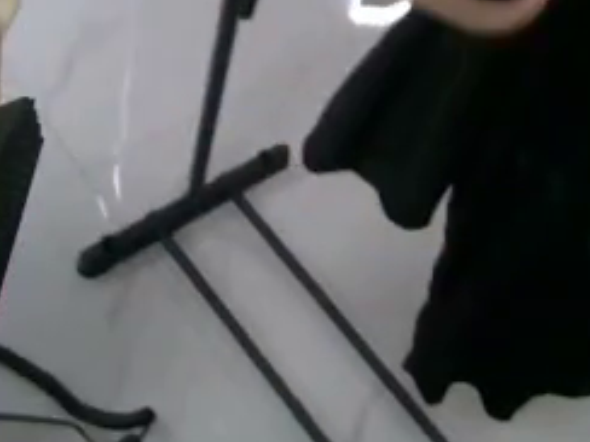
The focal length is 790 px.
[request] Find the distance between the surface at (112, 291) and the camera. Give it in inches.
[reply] 48.2 in
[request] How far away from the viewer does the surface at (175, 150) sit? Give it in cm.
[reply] 136.7 cm
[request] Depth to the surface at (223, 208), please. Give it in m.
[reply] 1.335 m
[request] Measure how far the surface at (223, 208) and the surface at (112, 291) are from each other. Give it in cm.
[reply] 23.5 cm
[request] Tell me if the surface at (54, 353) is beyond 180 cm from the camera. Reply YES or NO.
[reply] NO
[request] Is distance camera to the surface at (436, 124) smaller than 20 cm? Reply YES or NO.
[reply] NO
